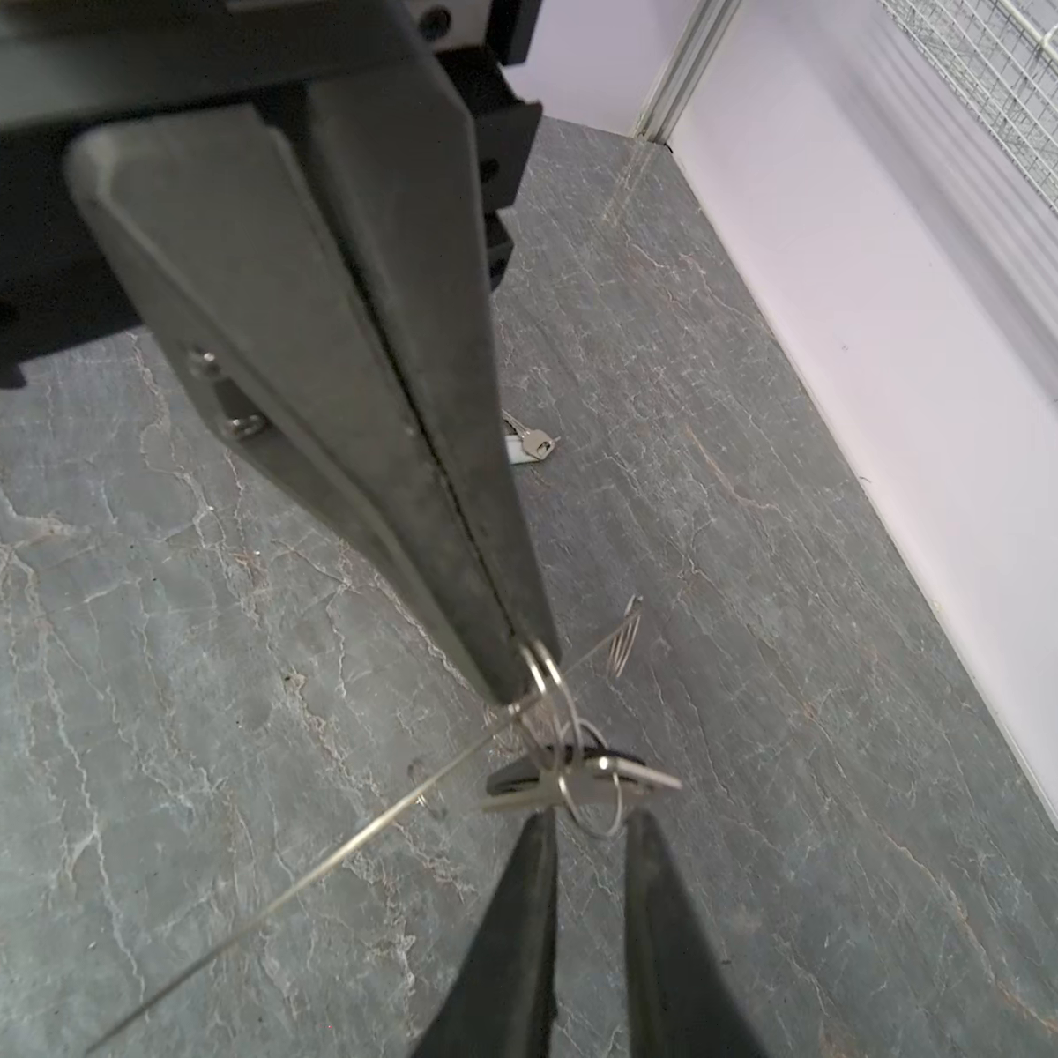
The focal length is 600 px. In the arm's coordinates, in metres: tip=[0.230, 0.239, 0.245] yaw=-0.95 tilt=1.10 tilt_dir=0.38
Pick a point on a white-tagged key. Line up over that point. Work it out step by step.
White-tagged key: pixel (528, 445)
Where the gripper would land: (363, 898)
Offset right in the image: about 0.065 m
Offset up in the image: about 0.265 m
Image right, in the arm's axes = (cos(yaw), sin(yaw)) = (cos(-0.95), sin(-0.95)) = (0.582, -0.813)
Image up, in the arm's axes = (-sin(yaw), cos(yaw)) = (0.813, 0.582)
Move = offset right * image right + offset up * image up = 0.065 * (0.582, -0.813) + 0.265 * (0.813, 0.582) = (0.253, 0.101) m
Goal = tip + move = (0.230, 0.239) + (0.253, 0.101) = (0.483, 0.340) m
Length of the move = sqrt(0.253^2 + 0.101^2) = 0.272 m
Lined up already (within 0.02 m)? 0.272 >= 0.02, so no
